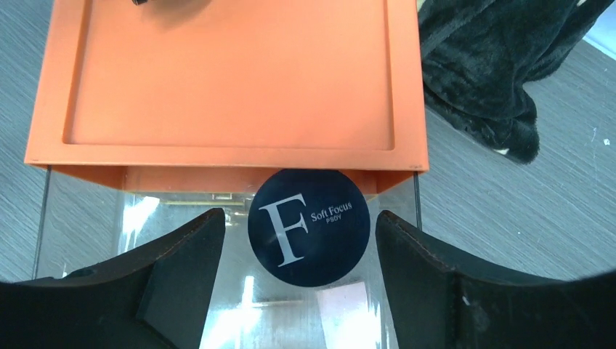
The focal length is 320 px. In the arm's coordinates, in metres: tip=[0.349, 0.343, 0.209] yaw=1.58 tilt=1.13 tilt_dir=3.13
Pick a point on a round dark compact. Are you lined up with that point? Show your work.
Round dark compact: pixel (308, 226)
Going straight down, the gripper lands at: (297, 218)
Offset right in the picture ≈ 0.006 m
Offset up in the picture ≈ -0.003 m
Picture right, in the arm's axes = (cos(yaw), sin(yaw)) = (cos(1.58), sin(1.58)) = (-0.009, 1.000)
Picture up, in the arm's axes = (-sin(yaw), cos(yaw)) = (-1.000, -0.009)
Move = offset right × picture right + offset up × picture up = 0.006 × (-0.009, 1.000) + (-0.003) × (-1.000, -0.009) = (0.003, 0.006) m
Target = tip + move = (0.349, 0.343) + (0.003, 0.006) = (0.352, 0.349) m
Distance to move = √(0.003² + 0.006²) = 0.007 m
Lined up (within 0.02 m)? 0.007 < 0.02, so yes
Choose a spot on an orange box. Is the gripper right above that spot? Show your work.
Orange box: pixel (225, 80)
Going straight down, the gripper lands at: (297, 218)
Offset right in the picture ≈ -0.032 m
Offset up in the picture ≈ 0.054 m
Picture right, in the arm's axes = (cos(yaw), sin(yaw)) = (cos(1.58), sin(1.58)) = (-0.009, 1.000)
Picture up, in the arm's axes = (-sin(yaw), cos(yaw)) = (-1.000, -0.009)
Move = offset right × picture right + offset up × picture up = -0.032 × (-0.009, 1.000) + 0.054 × (-1.000, -0.009) = (-0.054, -0.032) m
Target = tip + move = (0.349, 0.343) + (-0.054, -0.032) = (0.295, 0.311) m
Distance to move = √((-0.054)² + (-0.032)²) = 0.063 m
Lined up (within 0.02 m)? 0.063 ≥ 0.02, so no
